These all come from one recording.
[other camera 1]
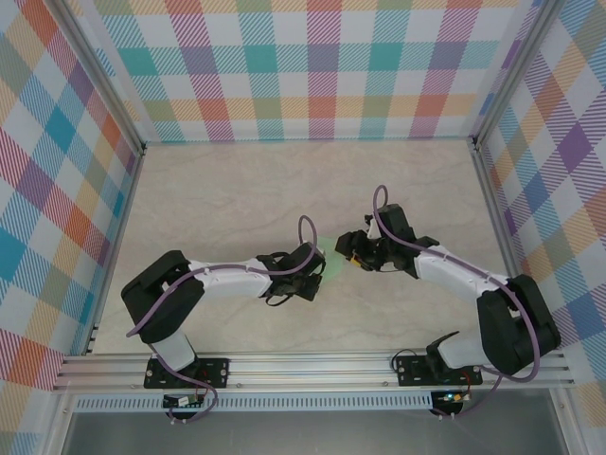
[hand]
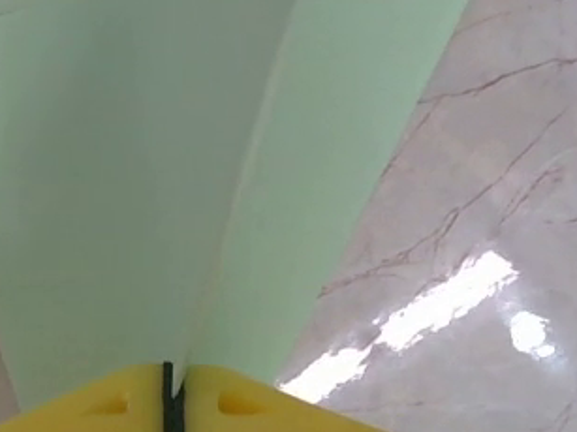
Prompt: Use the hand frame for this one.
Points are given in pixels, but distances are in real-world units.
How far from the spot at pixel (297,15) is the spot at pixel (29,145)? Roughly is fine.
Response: The spot at pixel (29,145) and the spot at pixel (297,15) are 4 centimetres apart.

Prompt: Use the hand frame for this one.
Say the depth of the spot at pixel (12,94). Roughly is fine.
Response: The camera sees the spot at pixel (12,94) at a depth of 9 centimetres.

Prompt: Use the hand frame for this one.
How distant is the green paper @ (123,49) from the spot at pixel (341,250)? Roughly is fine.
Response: The direct distance between the spot at pixel (341,250) and the green paper @ (123,49) works out to 4 centimetres.

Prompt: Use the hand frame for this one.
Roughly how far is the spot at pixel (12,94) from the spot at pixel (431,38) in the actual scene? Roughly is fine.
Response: The distance of the spot at pixel (12,94) from the spot at pixel (431,38) is about 6 centimetres.

